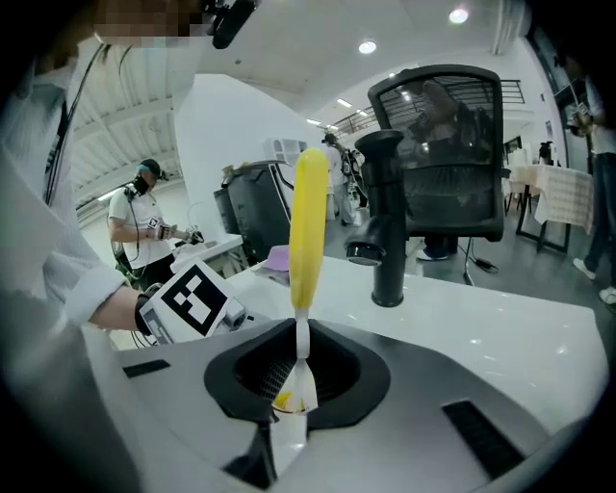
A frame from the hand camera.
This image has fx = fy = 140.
Tell me if the thin brush @ (309, 222) is beyond 20 cm from the camera. (yes/no) -> No
Tell me which of point (412, 256) and point (174, 193) sits nearer to the lens. -> Point (412, 256)
When you look at this photo, can you tell me which of the two, point (322, 272) or point (171, 198), is positioned farther away from the camera that took it? -> Point (171, 198)
What distance is there between point (174, 193) and point (240, 147)? (in cm) Round it. -> 264 cm
What's the range from the camera to point (240, 147)? (in cm) Round it. -> 208 cm
depth of point (420, 272)
(in cm) Round it. -> 89 cm
